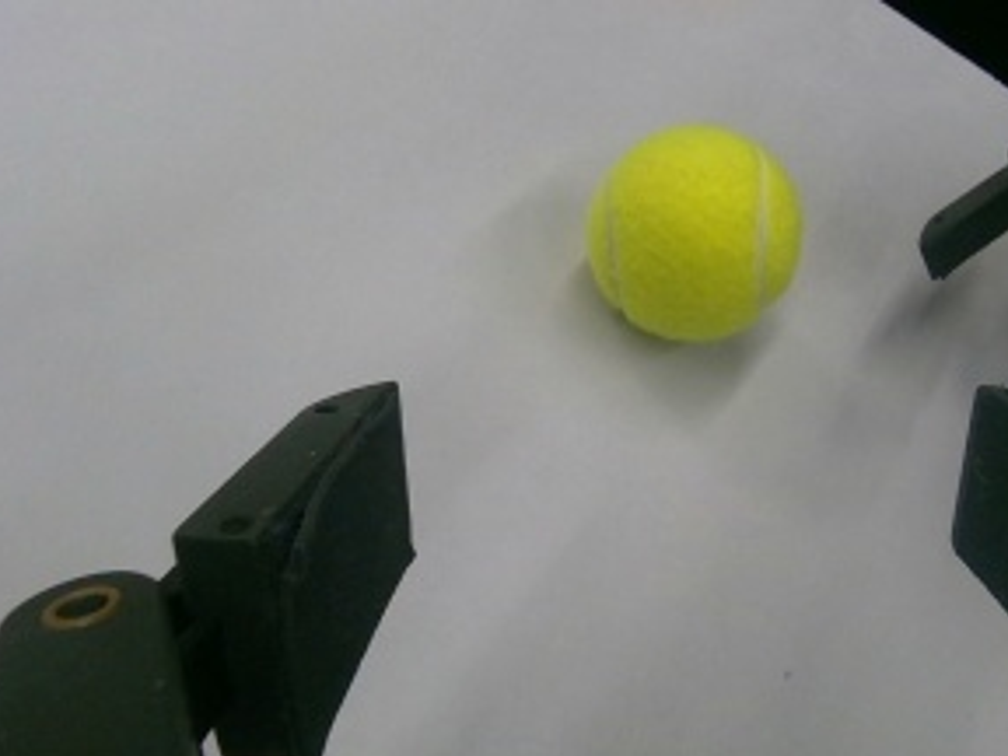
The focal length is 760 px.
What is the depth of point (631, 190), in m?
0.22
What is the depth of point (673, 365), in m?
0.26
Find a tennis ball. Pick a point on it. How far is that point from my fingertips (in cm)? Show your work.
Where the fingertips would meet: pixel (673, 433), depth: about 11.2 cm
Tennis ball: pixel (694, 215), depth: about 20.9 cm
Ahead = object depth - fingertip depth = 20.9 - 11.2 = 9.7 cm
Right of the fingertips: about 1.5 cm
Down from the fingertips: about -5.8 cm
Straight-line distance = sqrt(ahead^2 + right^2 + down^2) = sqrt(9.7^2 + 1.5^2 + (-5.8)^2) = 11.4 cm
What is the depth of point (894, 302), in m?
0.31
